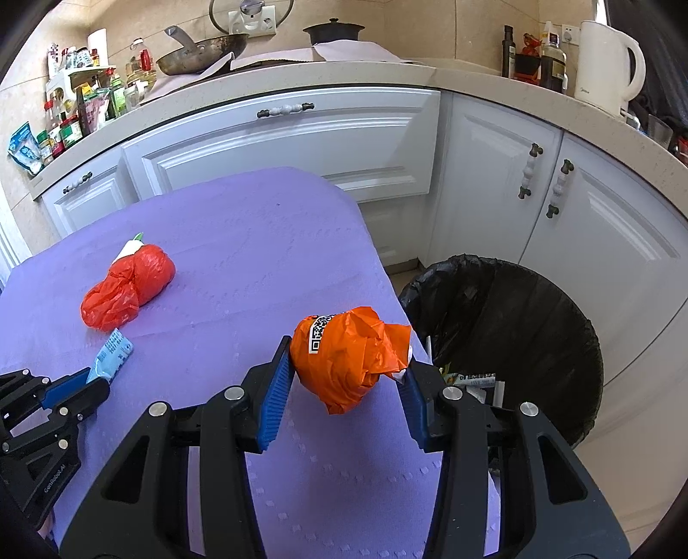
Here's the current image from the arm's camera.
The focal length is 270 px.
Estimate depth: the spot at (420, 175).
27.0 inches
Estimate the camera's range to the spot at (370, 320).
3.7 inches
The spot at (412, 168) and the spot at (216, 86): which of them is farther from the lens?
The spot at (412, 168)
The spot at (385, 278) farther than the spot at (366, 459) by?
3.6 inches
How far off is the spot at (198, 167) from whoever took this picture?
19.2 inches
